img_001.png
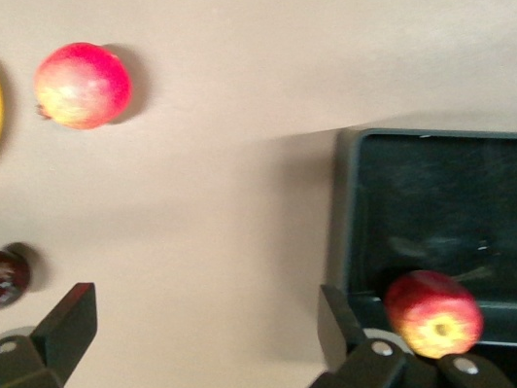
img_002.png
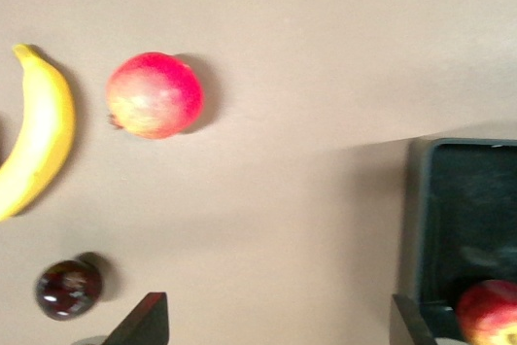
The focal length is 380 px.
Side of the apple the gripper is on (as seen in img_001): left
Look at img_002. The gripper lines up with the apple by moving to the right.
